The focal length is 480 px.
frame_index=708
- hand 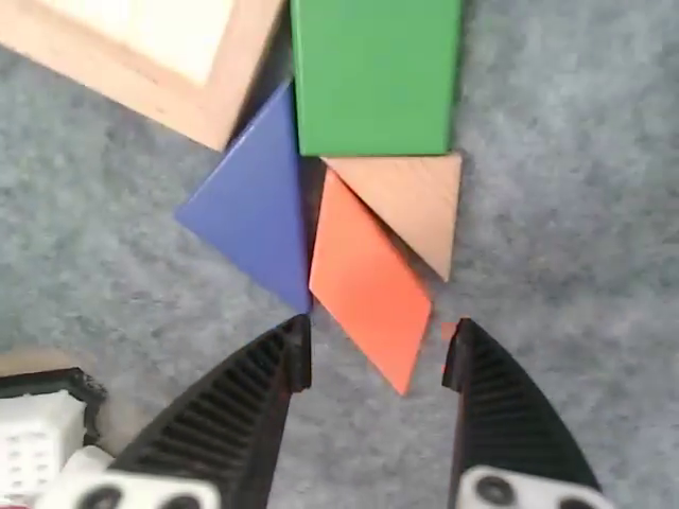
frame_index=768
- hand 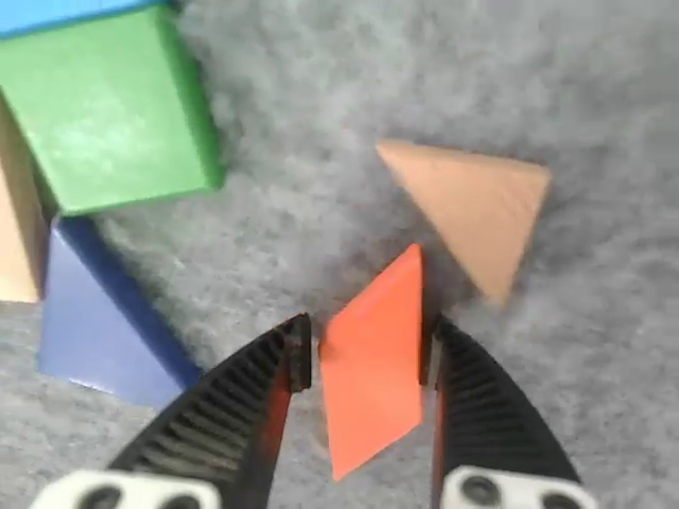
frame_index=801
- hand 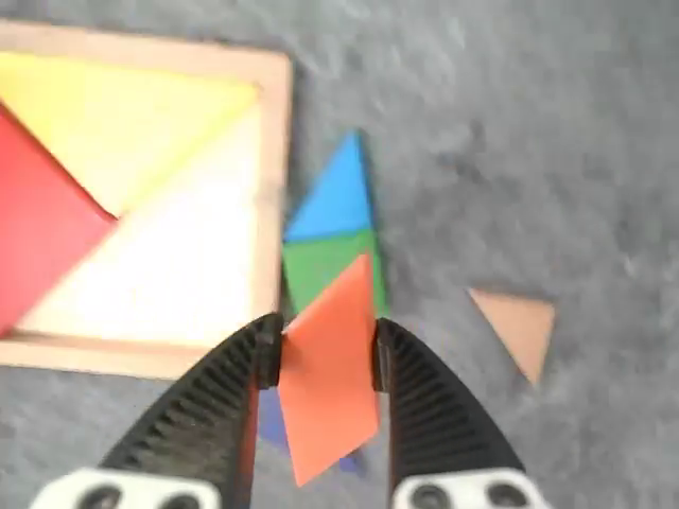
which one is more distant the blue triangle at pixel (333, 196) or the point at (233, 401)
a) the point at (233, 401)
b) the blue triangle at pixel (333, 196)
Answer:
b) the blue triangle at pixel (333, 196)
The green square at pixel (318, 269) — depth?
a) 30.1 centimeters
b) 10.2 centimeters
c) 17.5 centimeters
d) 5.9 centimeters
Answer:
c) 17.5 centimeters
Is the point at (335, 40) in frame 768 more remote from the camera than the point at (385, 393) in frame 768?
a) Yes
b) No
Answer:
b) No
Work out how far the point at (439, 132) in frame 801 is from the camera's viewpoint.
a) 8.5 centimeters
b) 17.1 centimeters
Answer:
b) 17.1 centimeters
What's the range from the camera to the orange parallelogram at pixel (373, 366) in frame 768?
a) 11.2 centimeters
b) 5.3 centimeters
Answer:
a) 11.2 centimeters
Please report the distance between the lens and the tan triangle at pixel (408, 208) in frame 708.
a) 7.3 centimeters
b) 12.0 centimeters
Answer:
b) 12.0 centimeters
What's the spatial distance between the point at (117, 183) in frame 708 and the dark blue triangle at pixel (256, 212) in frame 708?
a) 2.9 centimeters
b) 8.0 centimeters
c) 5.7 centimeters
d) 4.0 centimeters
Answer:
d) 4.0 centimeters
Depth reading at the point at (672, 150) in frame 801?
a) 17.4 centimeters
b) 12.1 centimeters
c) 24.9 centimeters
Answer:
a) 17.4 centimeters
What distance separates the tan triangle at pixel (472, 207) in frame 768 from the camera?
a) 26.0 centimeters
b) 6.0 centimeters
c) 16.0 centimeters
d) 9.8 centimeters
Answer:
d) 9.8 centimeters
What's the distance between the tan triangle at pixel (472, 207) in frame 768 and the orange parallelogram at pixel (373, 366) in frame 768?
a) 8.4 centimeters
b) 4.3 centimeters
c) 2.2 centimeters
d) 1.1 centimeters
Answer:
b) 4.3 centimeters
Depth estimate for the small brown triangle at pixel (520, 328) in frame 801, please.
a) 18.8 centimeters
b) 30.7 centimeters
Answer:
a) 18.8 centimeters
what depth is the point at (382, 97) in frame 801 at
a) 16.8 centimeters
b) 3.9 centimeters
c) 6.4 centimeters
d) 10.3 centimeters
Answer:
a) 16.8 centimeters
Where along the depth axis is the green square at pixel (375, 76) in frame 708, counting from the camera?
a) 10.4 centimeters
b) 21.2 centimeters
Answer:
a) 10.4 centimeters
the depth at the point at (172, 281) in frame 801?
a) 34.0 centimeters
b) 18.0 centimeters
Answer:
b) 18.0 centimeters
